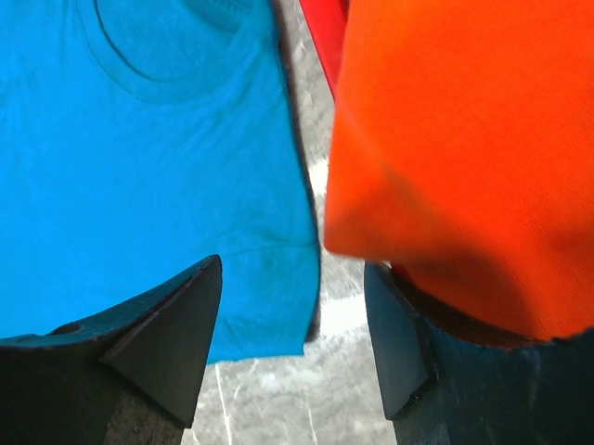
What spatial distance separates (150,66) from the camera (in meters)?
0.252

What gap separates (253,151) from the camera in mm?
229

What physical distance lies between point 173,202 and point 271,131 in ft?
0.315

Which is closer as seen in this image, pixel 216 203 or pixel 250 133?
pixel 250 133

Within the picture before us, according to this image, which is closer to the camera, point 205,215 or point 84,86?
point 205,215

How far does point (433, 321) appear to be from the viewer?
83 millimetres

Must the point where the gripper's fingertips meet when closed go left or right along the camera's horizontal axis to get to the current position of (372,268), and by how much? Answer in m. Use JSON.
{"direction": "right", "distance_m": 0.030}

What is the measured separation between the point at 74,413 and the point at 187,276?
0.060 m

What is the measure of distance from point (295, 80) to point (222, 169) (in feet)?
0.245

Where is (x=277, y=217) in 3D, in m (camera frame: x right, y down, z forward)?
(-0.017, -0.002, 0.230)

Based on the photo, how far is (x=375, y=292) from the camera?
12.5 cm

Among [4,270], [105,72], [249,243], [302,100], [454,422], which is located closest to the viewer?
[454,422]

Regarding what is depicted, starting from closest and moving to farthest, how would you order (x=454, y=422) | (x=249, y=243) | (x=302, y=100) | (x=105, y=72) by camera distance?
(x=454, y=422), (x=302, y=100), (x=249, y=243), (x=105, y=72)

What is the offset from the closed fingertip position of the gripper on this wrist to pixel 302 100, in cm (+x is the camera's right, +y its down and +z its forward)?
(0.4, -8.8, 6.2)

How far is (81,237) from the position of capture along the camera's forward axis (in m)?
0.315

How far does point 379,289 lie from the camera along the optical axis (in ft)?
0.386

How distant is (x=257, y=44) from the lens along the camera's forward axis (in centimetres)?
21.3

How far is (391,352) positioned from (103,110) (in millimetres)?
278

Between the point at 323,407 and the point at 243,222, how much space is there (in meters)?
0.136

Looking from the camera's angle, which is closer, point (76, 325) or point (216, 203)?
point (76, 325)

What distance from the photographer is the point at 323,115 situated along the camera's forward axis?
0.681 feet

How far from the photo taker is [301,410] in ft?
0.830

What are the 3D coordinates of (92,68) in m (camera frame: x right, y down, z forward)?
(-0.161, -0.116, 0.274)

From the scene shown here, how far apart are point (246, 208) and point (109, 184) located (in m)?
0.129

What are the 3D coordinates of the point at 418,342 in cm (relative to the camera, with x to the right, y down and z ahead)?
(2.4, 2.6, 7.7)

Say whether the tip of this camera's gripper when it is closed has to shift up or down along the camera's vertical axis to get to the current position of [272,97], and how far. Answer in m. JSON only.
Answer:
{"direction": "up", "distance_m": 0.091}

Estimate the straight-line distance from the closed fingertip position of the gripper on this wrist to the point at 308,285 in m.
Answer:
0.084
